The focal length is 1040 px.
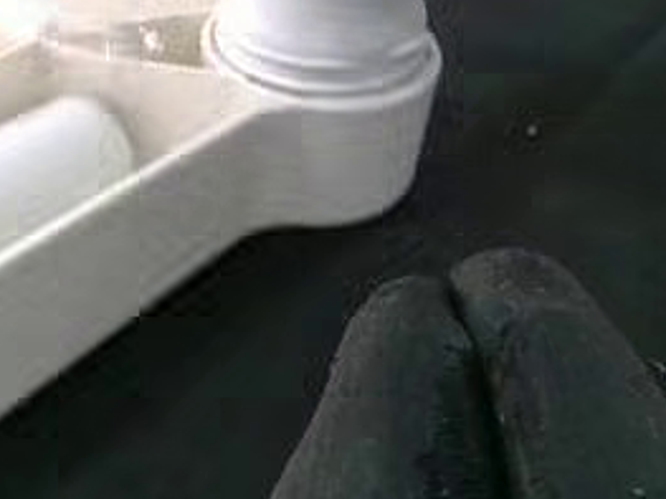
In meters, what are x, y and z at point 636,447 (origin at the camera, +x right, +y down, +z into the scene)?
(0.020, 0.013, 0.066)

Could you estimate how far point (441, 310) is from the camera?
0.08 metres

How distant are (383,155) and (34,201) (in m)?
0.08

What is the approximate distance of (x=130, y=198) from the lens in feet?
0.70

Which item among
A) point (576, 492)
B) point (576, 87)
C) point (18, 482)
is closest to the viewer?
point (576, 492)

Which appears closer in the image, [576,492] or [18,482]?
[576,492]

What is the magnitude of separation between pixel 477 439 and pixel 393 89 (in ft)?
0.61

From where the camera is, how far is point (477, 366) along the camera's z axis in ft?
0.25

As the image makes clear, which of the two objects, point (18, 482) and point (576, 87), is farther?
point (576, 87)

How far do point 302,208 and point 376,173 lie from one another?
0.02 meters

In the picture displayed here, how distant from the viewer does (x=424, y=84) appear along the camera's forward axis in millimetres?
254

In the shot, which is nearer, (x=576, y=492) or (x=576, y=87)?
(x=576, y=492)

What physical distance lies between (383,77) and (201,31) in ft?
0.17

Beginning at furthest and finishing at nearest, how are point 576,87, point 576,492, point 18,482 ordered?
point 576,87 → point 18,482 → point 576,492

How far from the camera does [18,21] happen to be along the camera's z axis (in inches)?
11.43

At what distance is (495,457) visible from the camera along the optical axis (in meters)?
0.07

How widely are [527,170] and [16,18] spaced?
6.02 inches

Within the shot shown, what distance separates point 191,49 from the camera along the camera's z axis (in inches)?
10.54

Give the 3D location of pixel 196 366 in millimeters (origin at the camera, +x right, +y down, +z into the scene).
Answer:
(-30, 25, 228)

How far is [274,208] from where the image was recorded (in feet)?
0.85

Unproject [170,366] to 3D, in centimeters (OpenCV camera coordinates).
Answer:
(-3.5, 2.5, 22.7)

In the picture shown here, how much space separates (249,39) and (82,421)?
0.09 m

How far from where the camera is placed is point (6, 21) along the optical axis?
29.1 cm
